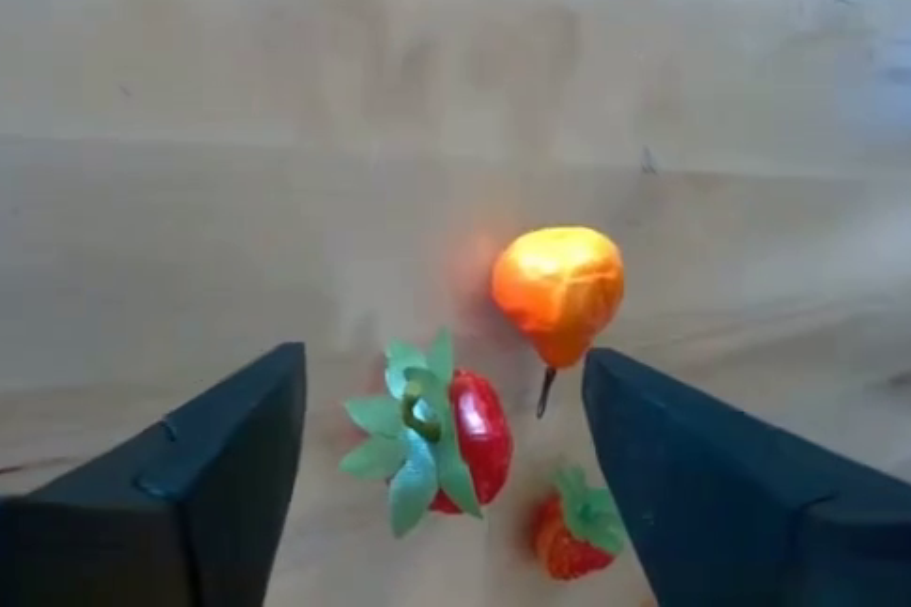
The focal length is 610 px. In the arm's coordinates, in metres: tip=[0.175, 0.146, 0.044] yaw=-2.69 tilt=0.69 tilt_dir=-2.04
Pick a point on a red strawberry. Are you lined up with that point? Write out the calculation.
Red strawberry: at (457, 442)
Where the gripper would land if it went straight down: (337, 361)
Error right in the picture ≈ 0.019 m
Error up in the picture ≈ -0.017 m
Picture right, in the arm's axes = (cos(yaw), sin(yaw)) = (cos(-2.69), sin(-2.69)) = (-0.900, -0.436)
Picture up, in the arm's axes = (-sin(yaw), cos(yaw)) = (0.436, -0.900)
Move = error right · picture right + error up · picture up = 0.019 · (-0.900, -0.436) + (-0.017) · (0.436, -0.900) = (-0.025, 0.007) m
Target = tip + move = (0.175, 0.146) + (-0.025, 0.007) = (0.150, 0.153) m
Length of the move = √((-0.025)² + 0.007²) = 0.026 m
Lined up (within 0.02 m)? 0.026 ≥ 0.02, so no
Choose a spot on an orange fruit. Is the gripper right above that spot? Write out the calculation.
Orange fruit: at (556, 292)
Where the gripper would land if it went straight down: (337, 361)
Error right in the picture ≈ 0.043 m
Error up in the picture ≈ 0.017 m
Picture right, in the arm's axes = (cos(yaw), sin(yaw)) = (cos(-2.69), sin(-2.69)) = (-0.900, -0.436)
Picture up, in the arm's axes = (-sin(yaw), cos(yaw)) = (0.436, -0.900)
Move = error right · picture right + error up · picture up = 0.043 · (-0.900, -0.436) + 0.017 · (0.436, -0.900) = (-0.031, -0.034) m
Target = tip + move = (0.175, 0.146) + (-0.031, -0.034) = (0.144, 0.112) m
Length of the move = √((-0.031)² + (-0.034)²) = 0.046 m
Lined up (within 0.02 m)? 0.046 ≥ 0.02, so no
